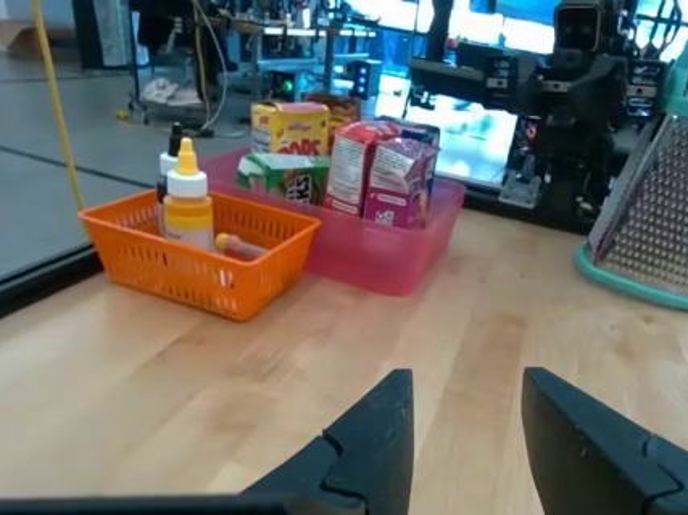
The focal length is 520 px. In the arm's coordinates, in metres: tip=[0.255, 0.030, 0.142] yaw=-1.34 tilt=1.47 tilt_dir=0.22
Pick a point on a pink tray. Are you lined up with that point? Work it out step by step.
Pink tray: pixel (374, 256)
Going straight down, the gripper lands: below the image
Error right in the image: about -0.033 m
Error up in the image: about 0.342 m
Image right, in the arm's axes = (cos(yaw), sin(yaw)) = (cos(-1.34), sin(-1.34)) = (0.229, -0.973)
Image up, in the arm's axes = (-sin(yaw), cos(yaw)) = (0.973, 0.229)
Move = error right * image right + error up * image up = -0.033 * (0.229, -0.973) + 0.342 * (0.973, 0.229) = (0.325, 0.110) m
New position = tip + move = (0.255, 0.030) + (0.325, 0.110) = (0.580, 0.140) m
Length of the move = sqrt(0.325^2 + 0.110^2) = 0.343 m
Lined up (within 0.02 m)? 0.343 >= 0.02, so no
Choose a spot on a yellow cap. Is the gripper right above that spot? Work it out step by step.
Yellow cap: pixel (184, 160)
Going straight down, the gripper lands: below the image
Error right in the image: about -0.179 m
Error up in the image: about 0.294 m
Image right, in the arm's axes = (cos(yaw), sin(yaw)) = (cos(-1.34), sin(-1.34)) = (0.229, -0.973)
Image up, in the arm's axes = (-sin(yaw), cos(yaw)) = (0.973, 0.229)
Move = error right * image right + error up * image up = -0.179 * (0.229, -0.973) + 0.294 * (0.973, 0.229) = (0.245, 0.241) m
New position = tip + move = (0.255, 0.030) + (0.245, 0.241) = (0.500, 0.271) m
Length of the move = sqrt(0.245^2 + 0.241^2) = 0.344 m
Lined up (within 0.02 m)? 0.344 >= 0.02, so no
